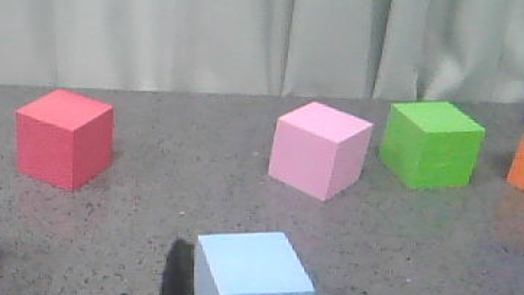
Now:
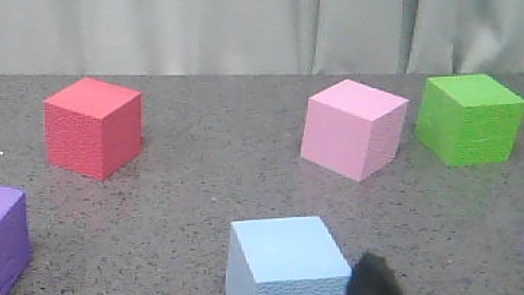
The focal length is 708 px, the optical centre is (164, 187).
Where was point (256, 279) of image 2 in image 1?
[221, 292]
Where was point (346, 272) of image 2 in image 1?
[308, 288]
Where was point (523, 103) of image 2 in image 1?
[483, 131]
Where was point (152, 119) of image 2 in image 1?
[123, 133]
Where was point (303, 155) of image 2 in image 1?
[270, 173]
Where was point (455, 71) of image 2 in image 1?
[419, 98]
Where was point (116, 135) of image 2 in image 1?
[87, 146]
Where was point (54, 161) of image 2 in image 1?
[24, 170]
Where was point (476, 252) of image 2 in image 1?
[434, 272]
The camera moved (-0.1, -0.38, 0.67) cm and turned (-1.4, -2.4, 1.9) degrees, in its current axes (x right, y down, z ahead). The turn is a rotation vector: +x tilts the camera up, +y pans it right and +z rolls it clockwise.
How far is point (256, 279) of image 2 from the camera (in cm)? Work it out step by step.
Match in image 1: (221, 292)
Lens distortion: small
Corrected for the turn = (221, 292) rotated by (1.4, 2.4, -1.9) degrees = (254, 272)
Shift in y = 272 - 279 = -7 px, too small to triangulate
Depth by eye ≈ 40.6 cm
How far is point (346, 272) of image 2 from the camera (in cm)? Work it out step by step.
Match in image 1: (308, 288)
Lens distortion: small
Corrected for the turn = (308, 288) rotated by (1.4, 2.4, -1.9) degrees = (342, 266)
Shift in y = 266 - 272 = -6 px, too small to triangulate
Depth by eye ≈ 41.4 cm
